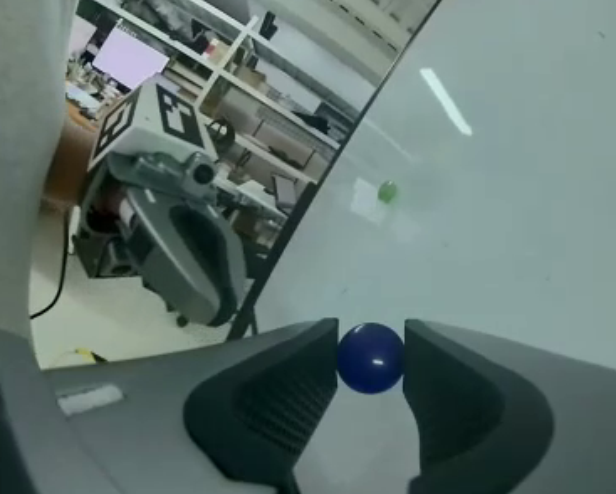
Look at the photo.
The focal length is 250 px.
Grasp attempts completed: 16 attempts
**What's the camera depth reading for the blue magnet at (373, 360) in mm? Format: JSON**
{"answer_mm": 101}

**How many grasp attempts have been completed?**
16 attempts

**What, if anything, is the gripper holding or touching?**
The gripper is holding a round, glossy, dark blue object between its two fingers.

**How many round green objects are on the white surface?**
There is one round green object on the white surface.

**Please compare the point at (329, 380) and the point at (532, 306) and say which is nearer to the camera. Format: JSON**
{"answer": "point at (329, 380)"}

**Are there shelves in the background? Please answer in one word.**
Yes

